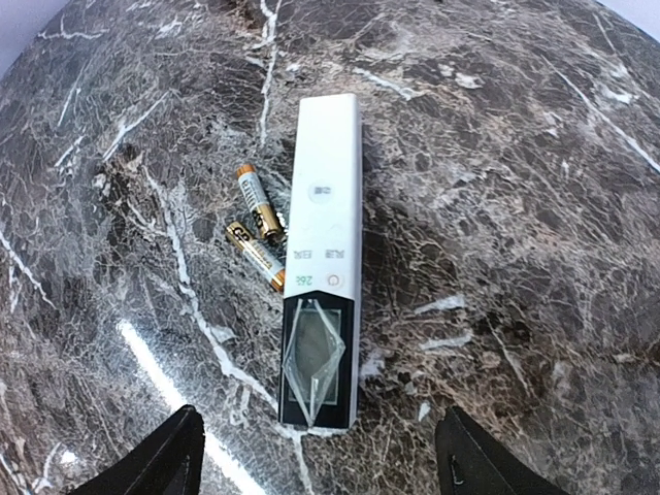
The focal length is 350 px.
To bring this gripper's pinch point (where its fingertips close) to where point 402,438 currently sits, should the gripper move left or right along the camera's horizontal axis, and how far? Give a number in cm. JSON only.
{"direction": "right", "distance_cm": 3.6}

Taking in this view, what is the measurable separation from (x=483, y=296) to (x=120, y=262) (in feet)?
0.673

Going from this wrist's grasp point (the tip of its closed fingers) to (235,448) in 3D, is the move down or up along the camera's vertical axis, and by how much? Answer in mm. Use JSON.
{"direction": "down", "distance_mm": 46}

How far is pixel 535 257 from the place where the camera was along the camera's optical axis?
0.145m

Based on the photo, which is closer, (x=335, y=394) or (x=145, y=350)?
(x=335, y=394)

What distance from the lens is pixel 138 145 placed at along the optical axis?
0.222 meters

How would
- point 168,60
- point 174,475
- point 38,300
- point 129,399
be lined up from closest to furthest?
point 174,475 < point 129,399 < point 38,300 < point 168,60

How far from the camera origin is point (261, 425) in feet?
0.500

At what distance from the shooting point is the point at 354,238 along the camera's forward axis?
14.2cm

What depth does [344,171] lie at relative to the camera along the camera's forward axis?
150mm

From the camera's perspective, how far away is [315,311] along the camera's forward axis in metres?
0.136

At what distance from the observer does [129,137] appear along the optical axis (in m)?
0.228

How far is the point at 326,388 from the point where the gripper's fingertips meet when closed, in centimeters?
3.3

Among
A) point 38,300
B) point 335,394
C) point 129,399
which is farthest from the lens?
point 38,300

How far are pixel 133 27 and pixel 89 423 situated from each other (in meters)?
0.363

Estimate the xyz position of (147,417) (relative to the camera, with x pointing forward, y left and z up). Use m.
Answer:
(0.165, 0.096, -0.094)

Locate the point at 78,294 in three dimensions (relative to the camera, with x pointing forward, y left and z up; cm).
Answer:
(20.0, 16.3, -3.1)

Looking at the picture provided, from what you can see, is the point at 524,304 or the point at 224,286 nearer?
the point at 524,304

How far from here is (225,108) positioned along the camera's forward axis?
21.1 centimetres

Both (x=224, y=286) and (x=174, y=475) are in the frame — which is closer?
(x=174, y=475)

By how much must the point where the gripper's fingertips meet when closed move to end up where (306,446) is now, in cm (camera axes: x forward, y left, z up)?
(5.2, 0.7, -3.9)

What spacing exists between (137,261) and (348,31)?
0.202m

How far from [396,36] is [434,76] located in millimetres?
44

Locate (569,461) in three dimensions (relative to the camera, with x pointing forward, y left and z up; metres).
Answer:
(0.114, -0.115, -0.098)

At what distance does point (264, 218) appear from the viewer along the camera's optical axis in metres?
0.171

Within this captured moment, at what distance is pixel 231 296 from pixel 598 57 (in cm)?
28.0

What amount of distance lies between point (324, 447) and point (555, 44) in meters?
0.275
